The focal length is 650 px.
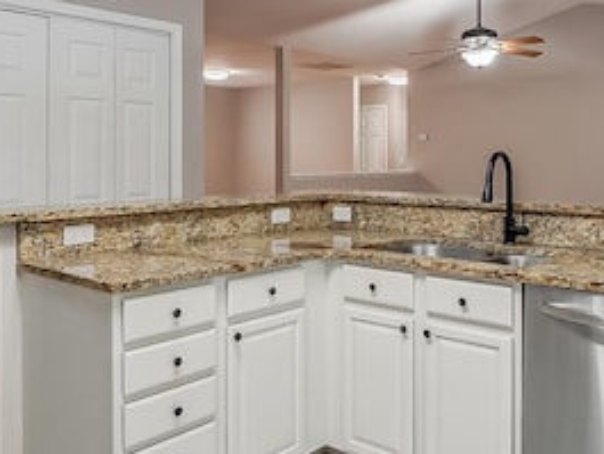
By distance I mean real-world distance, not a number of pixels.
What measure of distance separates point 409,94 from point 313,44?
2.75m

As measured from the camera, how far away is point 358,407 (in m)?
2.65

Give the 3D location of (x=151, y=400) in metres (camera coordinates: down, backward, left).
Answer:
(0.52, -2.16, 0.45)

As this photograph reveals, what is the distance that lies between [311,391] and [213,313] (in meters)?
0.62

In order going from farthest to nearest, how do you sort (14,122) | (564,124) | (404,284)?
(564,124) > (14,122) > (404,284)

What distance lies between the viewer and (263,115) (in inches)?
463

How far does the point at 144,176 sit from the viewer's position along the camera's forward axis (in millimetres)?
4290

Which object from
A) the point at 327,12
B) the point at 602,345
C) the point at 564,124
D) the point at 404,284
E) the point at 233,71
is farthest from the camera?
the point at 233,71

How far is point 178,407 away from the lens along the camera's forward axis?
7.33 feet

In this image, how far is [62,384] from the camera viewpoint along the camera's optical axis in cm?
227

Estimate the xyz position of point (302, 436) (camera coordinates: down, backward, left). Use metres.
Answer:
(0.80, -2.68, -0.02)

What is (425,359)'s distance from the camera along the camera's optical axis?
239 cm

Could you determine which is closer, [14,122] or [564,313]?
[564,313]

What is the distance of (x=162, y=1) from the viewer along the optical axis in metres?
4.24

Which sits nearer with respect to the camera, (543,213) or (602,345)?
(602,345)

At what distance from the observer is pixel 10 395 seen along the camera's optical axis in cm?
246

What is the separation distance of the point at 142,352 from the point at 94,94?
7.68 feet

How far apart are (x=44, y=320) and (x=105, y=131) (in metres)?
1.98

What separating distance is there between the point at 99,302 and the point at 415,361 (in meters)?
1.11

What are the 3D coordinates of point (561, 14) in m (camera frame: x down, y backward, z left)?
(-2.70, -7.78, -3.31)

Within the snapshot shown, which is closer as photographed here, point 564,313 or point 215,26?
point 564,313

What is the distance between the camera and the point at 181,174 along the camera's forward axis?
4471 millimetres

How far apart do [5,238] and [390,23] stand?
529cm
